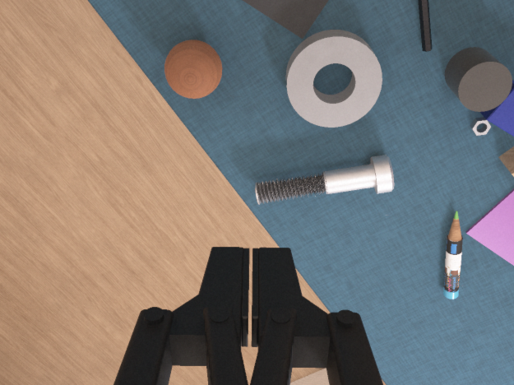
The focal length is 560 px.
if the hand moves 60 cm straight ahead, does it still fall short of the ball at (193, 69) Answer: No
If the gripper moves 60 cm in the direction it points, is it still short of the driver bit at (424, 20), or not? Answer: No
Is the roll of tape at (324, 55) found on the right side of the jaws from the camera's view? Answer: Yes
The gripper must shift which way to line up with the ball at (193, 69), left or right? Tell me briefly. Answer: Left, no doubt.
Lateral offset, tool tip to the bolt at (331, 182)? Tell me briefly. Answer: Maybe 6.4 cm to the right.
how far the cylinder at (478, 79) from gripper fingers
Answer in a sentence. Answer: It's 31.0 cm.
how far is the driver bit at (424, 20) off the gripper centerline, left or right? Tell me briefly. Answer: 12.5 cm to the right.
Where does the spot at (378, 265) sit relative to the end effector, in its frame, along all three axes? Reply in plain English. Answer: About 11.9 cm to the right, 23.9 cm down and 29.6 cm forward.
